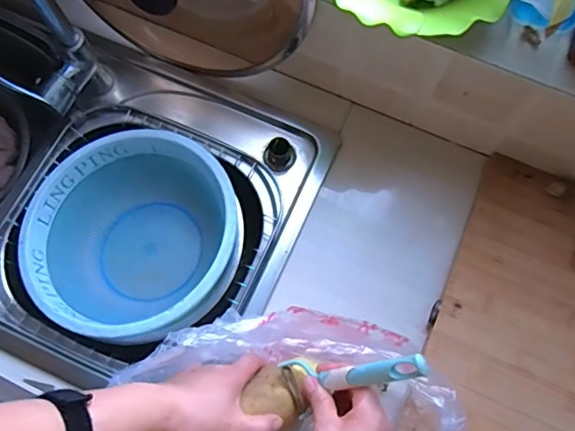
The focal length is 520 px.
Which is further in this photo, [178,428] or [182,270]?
[182,270]

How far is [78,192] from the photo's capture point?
25.64 inches

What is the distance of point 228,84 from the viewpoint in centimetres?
70.9

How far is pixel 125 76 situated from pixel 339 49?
292 mm

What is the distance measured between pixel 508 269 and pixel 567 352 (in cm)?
10.7

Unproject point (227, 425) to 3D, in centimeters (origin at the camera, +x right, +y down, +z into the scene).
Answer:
(-5.4, 18.8, 46.7)

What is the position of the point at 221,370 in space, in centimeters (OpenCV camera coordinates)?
(-6.4, 15.0, 50.8)

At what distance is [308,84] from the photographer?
27.15 inches

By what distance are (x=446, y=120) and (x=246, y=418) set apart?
16.40 inches

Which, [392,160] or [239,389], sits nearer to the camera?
[239,389]

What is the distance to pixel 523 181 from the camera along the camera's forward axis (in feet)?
2.094

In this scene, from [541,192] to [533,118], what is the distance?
110 mm

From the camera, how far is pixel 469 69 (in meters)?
0.545

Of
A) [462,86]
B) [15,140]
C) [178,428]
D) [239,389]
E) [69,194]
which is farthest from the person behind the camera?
[15,140]

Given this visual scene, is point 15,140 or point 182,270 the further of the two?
point 15,140

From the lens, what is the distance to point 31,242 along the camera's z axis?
597 mm

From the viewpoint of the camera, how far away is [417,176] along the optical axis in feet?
2.238

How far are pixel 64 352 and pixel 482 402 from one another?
0.469 metres

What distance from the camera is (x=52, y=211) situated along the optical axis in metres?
0.625

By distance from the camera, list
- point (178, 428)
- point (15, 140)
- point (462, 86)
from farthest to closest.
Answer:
point (15, 140)
point (462, 86)
point (178, 428)

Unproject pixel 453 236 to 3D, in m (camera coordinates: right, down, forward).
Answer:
(0.208, 0.026, 0.655)

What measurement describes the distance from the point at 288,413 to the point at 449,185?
1.174ft

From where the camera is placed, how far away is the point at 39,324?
23.08 inches
